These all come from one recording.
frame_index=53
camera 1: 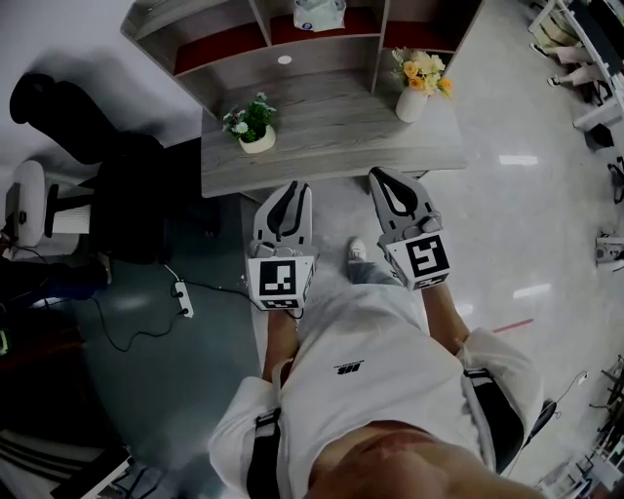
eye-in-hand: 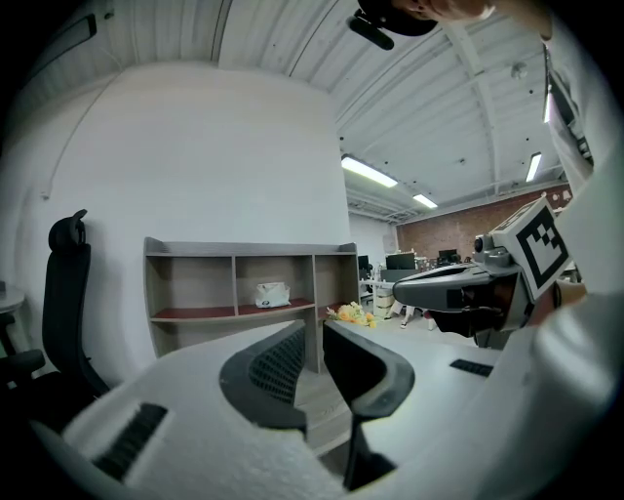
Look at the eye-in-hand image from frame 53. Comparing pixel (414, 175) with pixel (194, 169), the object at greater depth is pixel (414, 175).
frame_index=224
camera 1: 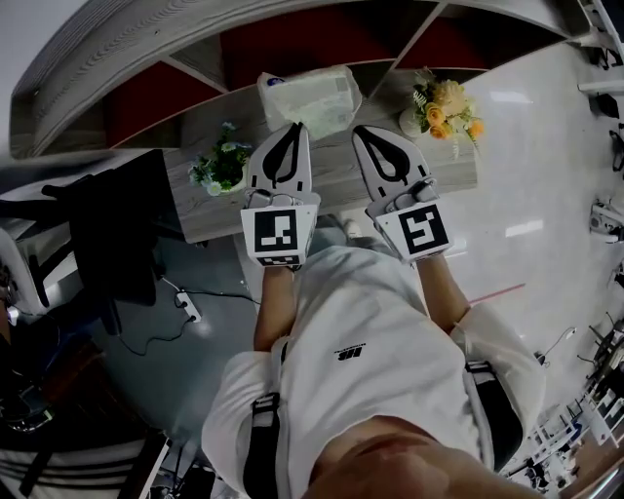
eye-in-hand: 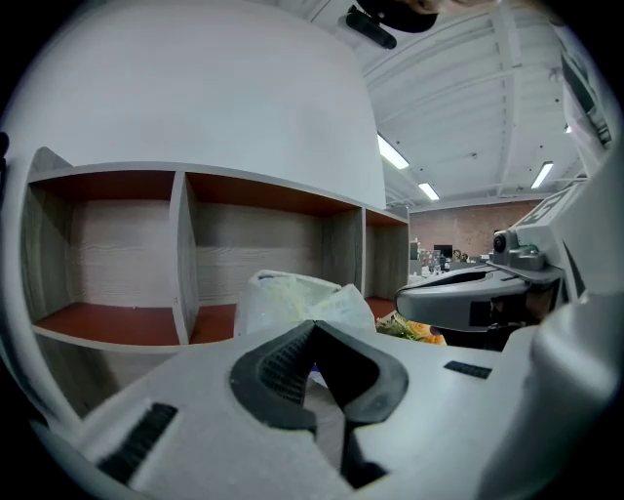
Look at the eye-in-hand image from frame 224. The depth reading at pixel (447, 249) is 3.22 m.
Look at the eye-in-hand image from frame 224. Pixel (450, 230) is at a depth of 3.45 m.
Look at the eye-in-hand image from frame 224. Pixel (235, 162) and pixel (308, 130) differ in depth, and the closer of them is pixel (235, 162).
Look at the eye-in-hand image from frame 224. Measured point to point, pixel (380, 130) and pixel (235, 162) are 2.38 m apart.
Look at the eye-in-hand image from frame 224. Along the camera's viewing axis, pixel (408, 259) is 0.43 m out.
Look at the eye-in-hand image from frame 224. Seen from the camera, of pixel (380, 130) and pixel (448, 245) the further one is pixel (448, 245).
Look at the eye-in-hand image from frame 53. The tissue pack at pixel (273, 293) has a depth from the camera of 0.55 m.
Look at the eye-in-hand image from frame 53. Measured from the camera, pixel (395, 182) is 2.05 m away.
